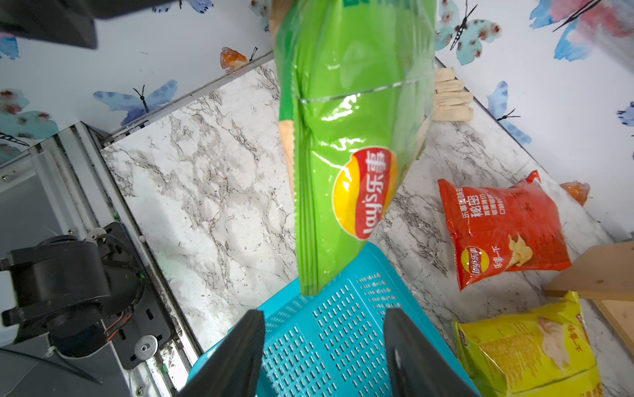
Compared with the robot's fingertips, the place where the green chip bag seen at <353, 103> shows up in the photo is higher.
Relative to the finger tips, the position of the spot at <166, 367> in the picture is lower.
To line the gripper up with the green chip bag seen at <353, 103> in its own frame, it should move 1.2 cm to the right and 8.0 cm up.
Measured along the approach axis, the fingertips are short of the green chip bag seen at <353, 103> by 2.3 cm.
